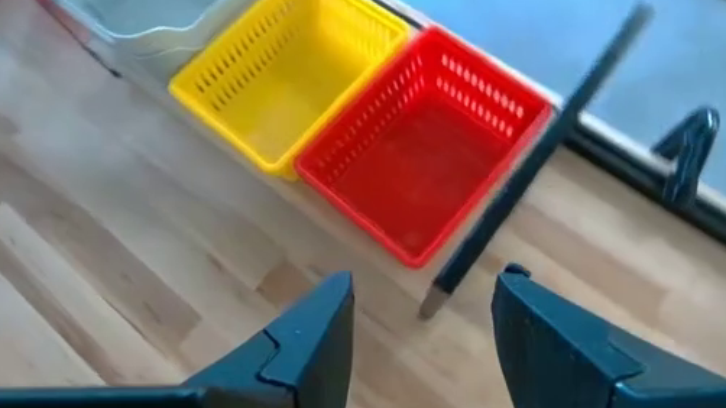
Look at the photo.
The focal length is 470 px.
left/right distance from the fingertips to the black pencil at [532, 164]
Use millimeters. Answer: The left/right gap between the gripper fingers and the black pencil at [532, 164] measures 70 mm right.
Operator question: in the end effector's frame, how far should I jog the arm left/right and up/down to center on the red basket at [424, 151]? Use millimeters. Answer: In the tool frame, pointing the fingers straight at the red basket at [424, 151] calls for a shift of 25 mm right and 38 mm down.
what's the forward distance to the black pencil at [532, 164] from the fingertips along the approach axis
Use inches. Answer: The black pencil at [532, 164] lies ahead of the gripper tips, along the gripper axis, by 5.8 in.
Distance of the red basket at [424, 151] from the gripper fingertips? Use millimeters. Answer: The red basket at [424, 151] lies roughly 298 mm from the fingertips.
